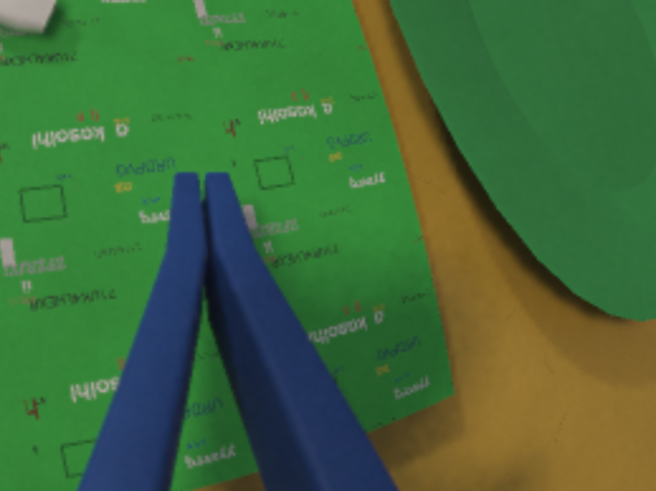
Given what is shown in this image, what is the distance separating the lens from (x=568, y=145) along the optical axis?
21.6 centimetres

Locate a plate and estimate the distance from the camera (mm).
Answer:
[553, 49], 225 mm

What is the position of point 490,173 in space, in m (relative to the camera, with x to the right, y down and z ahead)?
(0.048, -0.019, 0.171)

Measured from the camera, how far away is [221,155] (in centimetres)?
13.8

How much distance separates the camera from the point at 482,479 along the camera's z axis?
0.582 ft

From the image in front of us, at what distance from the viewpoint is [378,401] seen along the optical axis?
5.93 inches

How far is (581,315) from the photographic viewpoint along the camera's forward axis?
0.692ft

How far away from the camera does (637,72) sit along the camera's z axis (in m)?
0.26

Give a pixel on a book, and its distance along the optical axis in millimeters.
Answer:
(59, 148), 119 millimeters

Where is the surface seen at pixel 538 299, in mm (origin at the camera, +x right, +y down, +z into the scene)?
(74, 21, 199)

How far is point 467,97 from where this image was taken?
17.7cm

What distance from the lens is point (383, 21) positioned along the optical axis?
18.5cm
